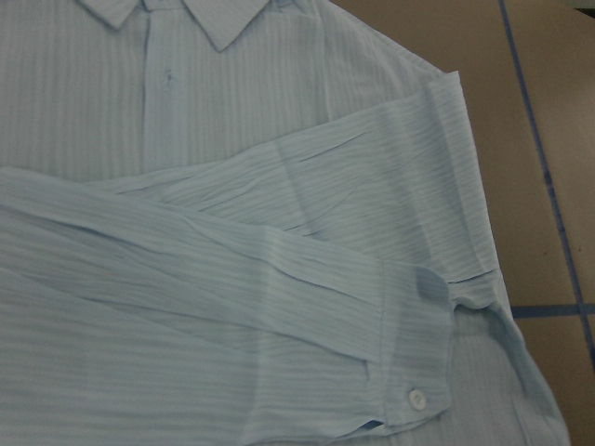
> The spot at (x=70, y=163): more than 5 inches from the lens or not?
yes
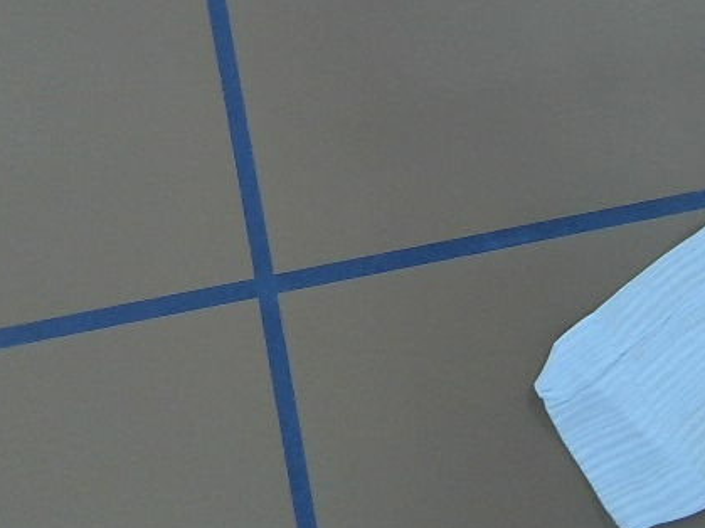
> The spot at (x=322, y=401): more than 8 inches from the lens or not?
yes
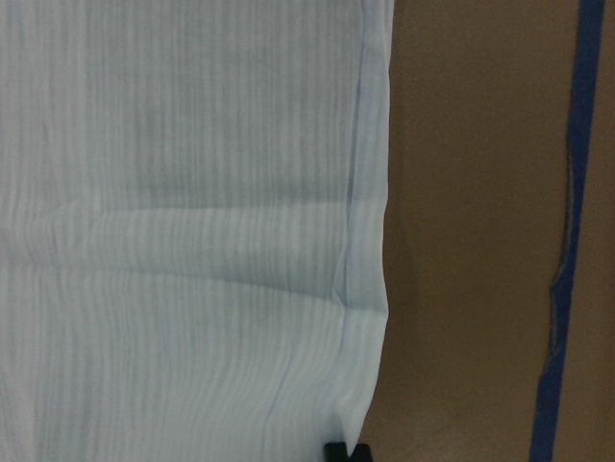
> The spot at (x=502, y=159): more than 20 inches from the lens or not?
no
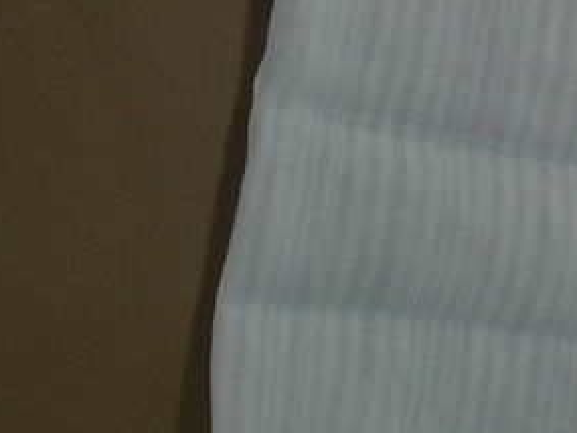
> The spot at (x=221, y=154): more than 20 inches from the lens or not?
no
